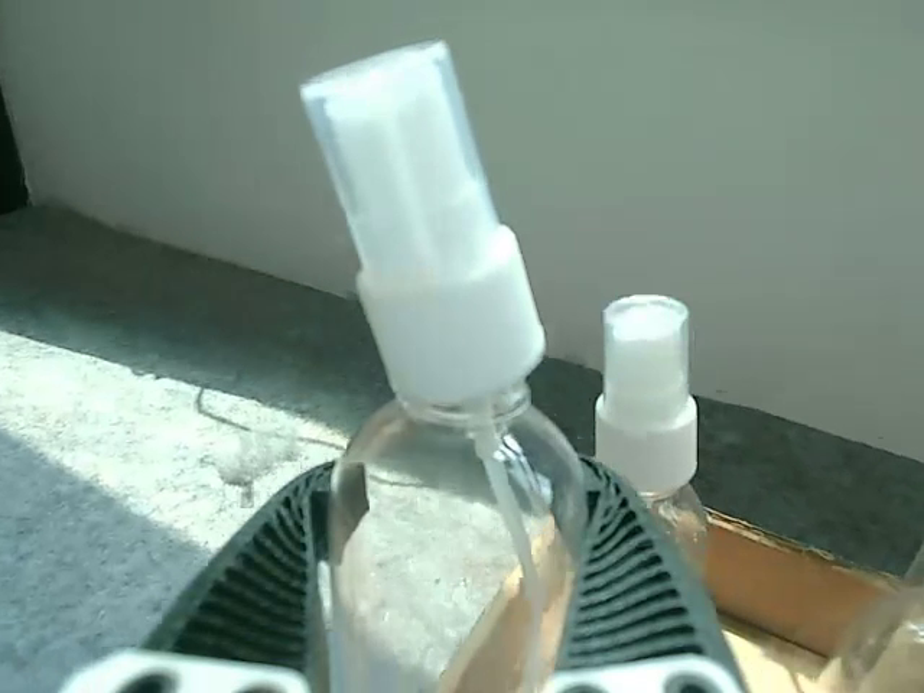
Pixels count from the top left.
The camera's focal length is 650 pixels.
1. In the real world, how wide is the white cap located at (646, 407)?
0.7 in
2. What is the longest dimension of the white cap located at (646, 407)?
1.7 in
3. Report the depth value at the white cap located at (646, 407).
5.3 in
